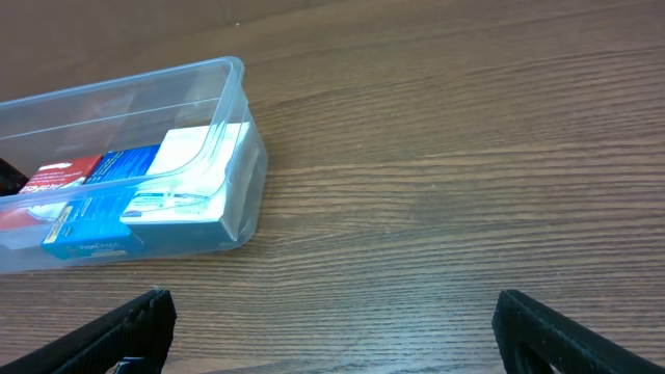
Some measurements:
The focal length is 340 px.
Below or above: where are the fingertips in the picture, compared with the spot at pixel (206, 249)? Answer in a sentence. In the picture, the fingertips are below the spot at pixel (206, 249).
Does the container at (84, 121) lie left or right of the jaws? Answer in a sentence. For alignment with the container at (84, 121), the direction of travel is left.
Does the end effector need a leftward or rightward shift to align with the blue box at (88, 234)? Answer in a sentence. Relative to the gripper, the blue box at (88, 234) is on the left.
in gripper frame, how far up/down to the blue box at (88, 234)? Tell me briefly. Move 0.069 m down.
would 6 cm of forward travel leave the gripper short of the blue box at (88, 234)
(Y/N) Y.
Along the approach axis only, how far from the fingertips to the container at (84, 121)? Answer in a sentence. Counting only the direction the gripper points, the container at (84, 121) is ahead of the jaw tips by 0.238 m.
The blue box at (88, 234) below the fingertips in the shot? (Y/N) N.
